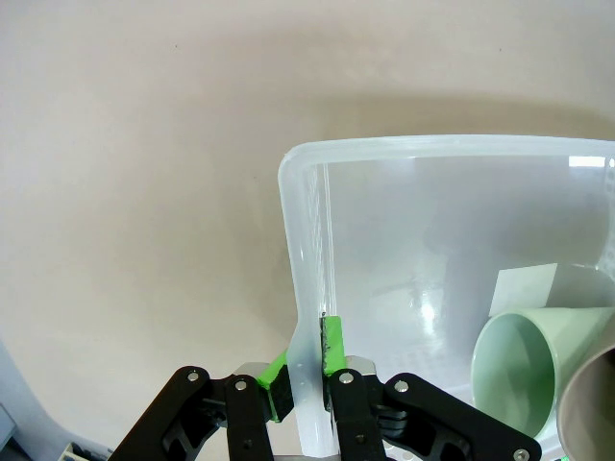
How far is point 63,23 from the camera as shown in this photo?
0.162 metres

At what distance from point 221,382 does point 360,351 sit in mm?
150

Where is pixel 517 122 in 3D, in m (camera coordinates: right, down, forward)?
(0.121, -0.065, 0.167)

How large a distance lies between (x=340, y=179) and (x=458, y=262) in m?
0.092

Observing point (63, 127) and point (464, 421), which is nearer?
point (464, 421)

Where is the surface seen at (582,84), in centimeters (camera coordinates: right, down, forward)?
(16.9, -9.3, 15.0)

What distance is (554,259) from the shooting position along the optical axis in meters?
0.197

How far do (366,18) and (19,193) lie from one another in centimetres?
29.0

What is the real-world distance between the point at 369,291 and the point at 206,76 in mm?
163

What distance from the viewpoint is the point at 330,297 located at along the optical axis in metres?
0.219

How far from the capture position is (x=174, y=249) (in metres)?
0.221

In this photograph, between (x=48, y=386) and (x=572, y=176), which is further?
(x=48, y=386)

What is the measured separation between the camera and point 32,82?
0.180 meters

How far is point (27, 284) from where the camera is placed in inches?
10.10

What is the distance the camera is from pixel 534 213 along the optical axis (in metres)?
0.186

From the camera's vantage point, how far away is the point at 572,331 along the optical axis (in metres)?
0.145

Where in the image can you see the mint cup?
(519, 370)

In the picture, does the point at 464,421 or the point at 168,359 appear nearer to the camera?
the point at 464,421
